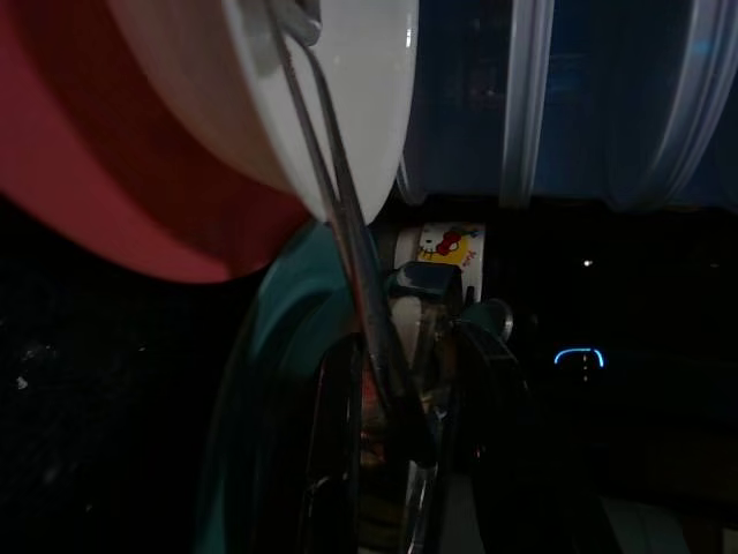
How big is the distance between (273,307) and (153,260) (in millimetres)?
48

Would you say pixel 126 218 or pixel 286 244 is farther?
pixel 286 244

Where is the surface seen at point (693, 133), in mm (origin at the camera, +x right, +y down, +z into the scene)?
(219, -89, 317)

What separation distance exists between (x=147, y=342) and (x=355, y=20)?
0.494 feet

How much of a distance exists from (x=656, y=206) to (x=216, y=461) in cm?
37.6

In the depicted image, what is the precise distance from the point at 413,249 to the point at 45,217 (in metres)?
0.440

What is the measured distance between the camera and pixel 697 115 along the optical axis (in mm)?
308

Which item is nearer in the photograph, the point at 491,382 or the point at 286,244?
the point at 491,382

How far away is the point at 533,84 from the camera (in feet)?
1.087

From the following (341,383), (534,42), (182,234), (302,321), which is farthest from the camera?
(534,42)

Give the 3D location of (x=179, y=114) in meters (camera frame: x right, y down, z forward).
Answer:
(-0.045, -0.035, 0.108)

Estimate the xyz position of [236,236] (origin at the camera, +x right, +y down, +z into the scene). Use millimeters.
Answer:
(-43, -9, 147)

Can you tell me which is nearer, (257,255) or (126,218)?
(126,218)

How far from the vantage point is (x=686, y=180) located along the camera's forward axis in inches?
13.40

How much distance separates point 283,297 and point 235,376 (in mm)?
42

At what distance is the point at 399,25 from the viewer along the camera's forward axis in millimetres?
200

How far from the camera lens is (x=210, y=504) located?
0.404ft

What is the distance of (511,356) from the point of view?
0.095 metres

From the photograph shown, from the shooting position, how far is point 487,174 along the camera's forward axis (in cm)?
41.0

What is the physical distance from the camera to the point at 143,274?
4.43 inches

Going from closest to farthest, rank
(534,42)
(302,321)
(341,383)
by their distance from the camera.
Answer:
(341,383), (302,321), (534,42)

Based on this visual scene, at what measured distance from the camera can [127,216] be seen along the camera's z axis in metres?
0.106
